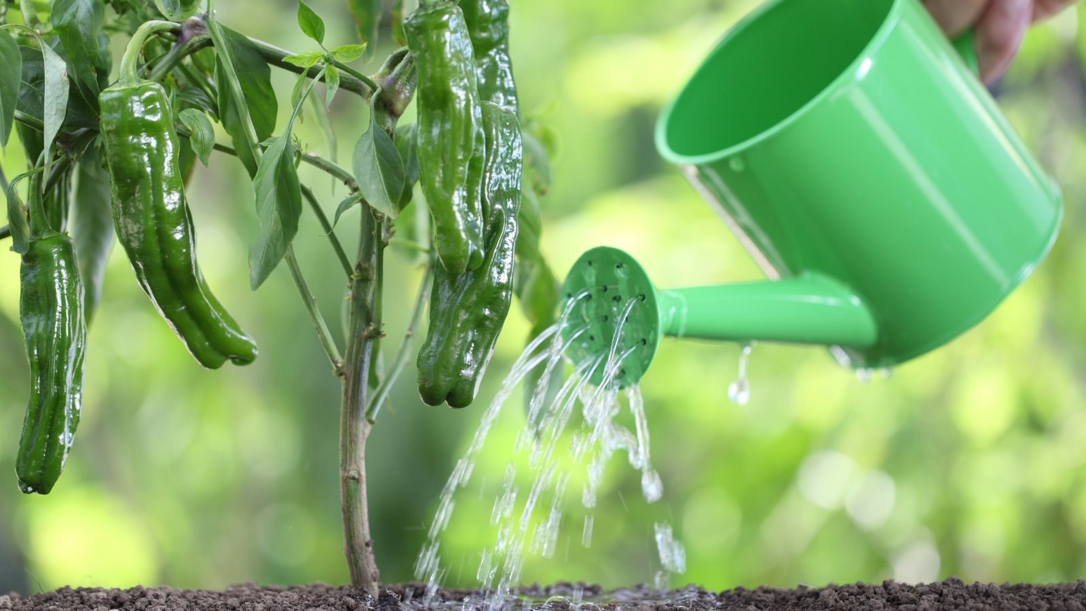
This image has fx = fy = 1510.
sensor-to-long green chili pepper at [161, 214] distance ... 48.5 cm
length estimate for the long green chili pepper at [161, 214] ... 10.6 cm
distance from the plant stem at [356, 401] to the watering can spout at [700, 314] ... 14.1 cm
